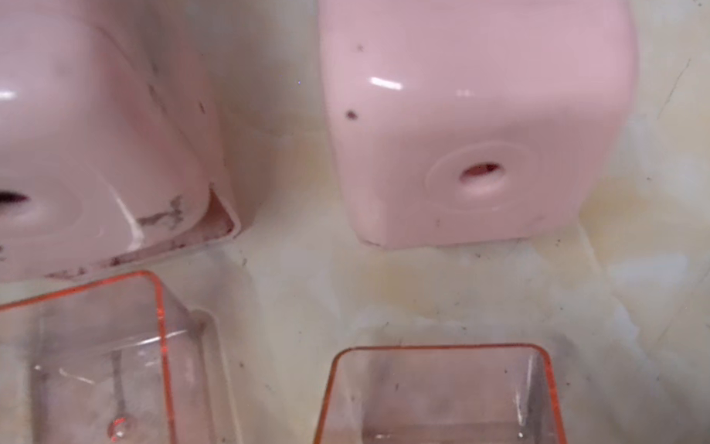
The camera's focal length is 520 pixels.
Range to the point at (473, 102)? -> Roughly 0.091 meters.
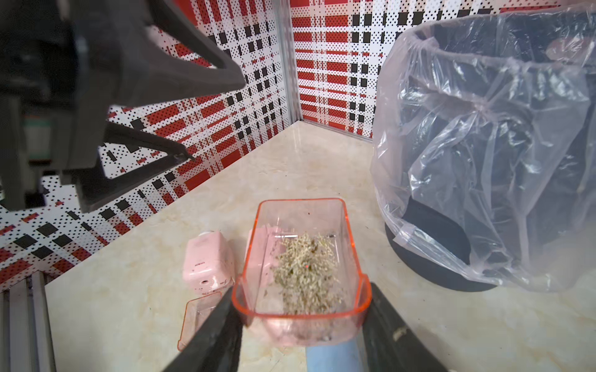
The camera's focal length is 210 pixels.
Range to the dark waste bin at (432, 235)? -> Roughly 0.261 meters.
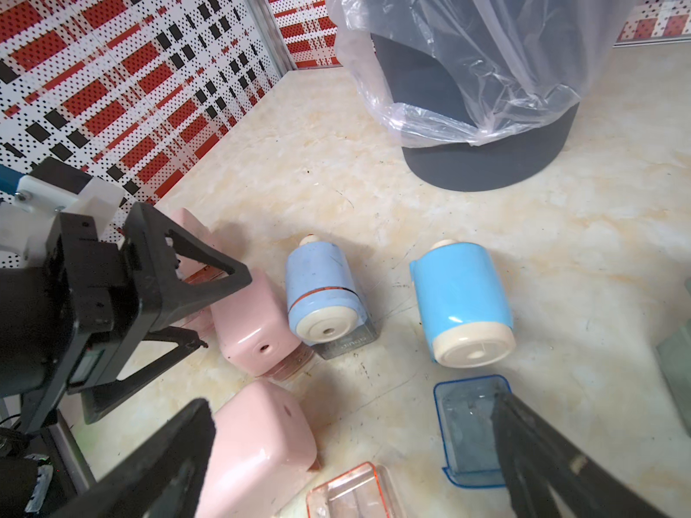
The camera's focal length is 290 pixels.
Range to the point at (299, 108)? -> Roughly 0.592 meters.
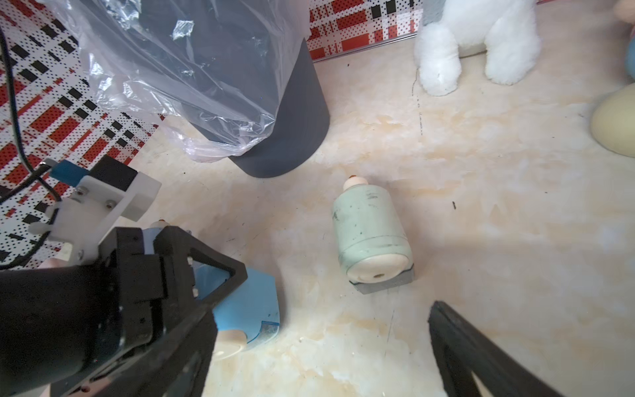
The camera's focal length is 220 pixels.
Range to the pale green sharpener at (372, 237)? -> Roughly 0.161 meters.
